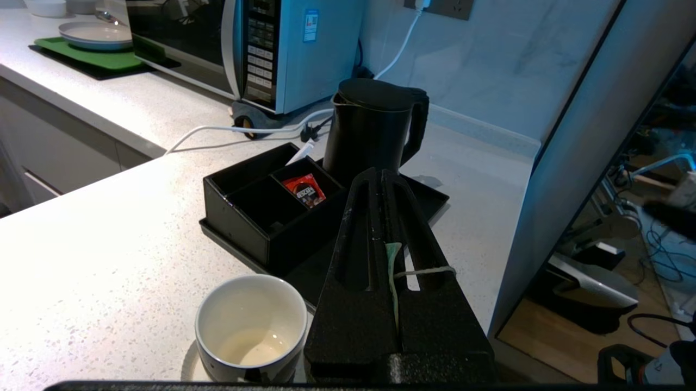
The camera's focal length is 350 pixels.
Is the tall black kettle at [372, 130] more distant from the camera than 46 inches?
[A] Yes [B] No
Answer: B
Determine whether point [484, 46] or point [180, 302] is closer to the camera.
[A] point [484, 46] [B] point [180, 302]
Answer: B
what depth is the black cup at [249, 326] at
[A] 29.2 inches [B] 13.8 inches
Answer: B
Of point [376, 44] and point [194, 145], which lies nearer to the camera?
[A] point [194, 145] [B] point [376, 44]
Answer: A
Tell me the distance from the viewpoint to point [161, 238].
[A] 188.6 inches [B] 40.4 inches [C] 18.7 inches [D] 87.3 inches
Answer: C
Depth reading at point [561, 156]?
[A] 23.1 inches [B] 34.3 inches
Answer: B
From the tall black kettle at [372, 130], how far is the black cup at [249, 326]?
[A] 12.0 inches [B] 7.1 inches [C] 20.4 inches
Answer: A
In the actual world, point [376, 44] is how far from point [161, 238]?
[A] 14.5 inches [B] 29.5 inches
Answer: B
